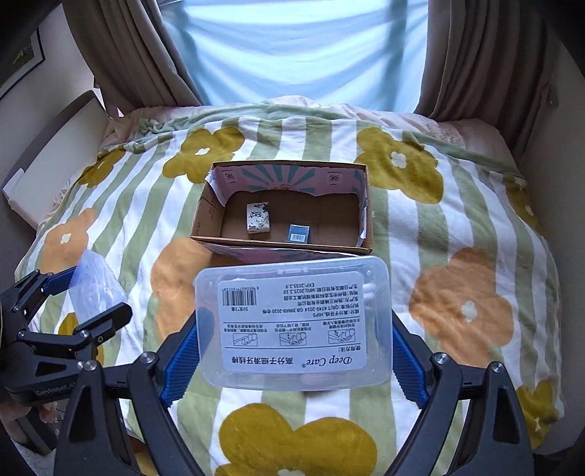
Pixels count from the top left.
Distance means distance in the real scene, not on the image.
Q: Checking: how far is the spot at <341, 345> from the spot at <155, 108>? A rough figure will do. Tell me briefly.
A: Around 119 cm, point to point.
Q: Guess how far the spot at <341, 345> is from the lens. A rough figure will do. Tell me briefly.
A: 8 cm.
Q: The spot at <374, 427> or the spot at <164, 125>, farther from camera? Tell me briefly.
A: Farther: the spot at <164, 125>
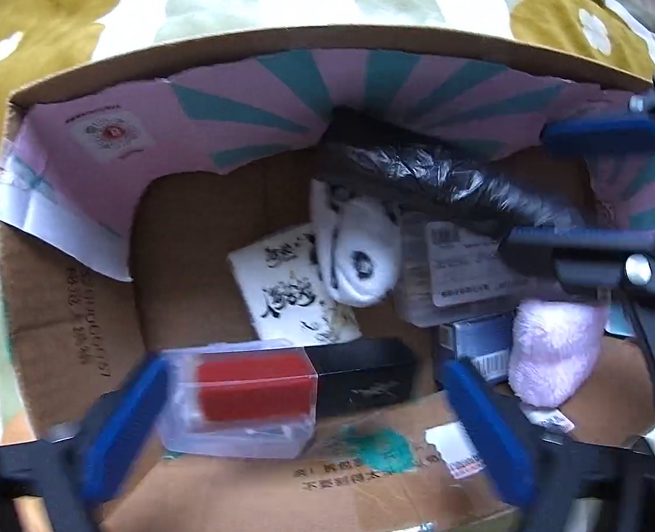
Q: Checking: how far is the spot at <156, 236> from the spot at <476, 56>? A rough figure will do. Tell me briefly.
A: Around 17 cm, point to point.
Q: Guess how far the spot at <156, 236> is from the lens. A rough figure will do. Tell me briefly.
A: 17 cm.
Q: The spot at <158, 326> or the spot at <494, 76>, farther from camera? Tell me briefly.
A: Farther: the spot at <158, 326>
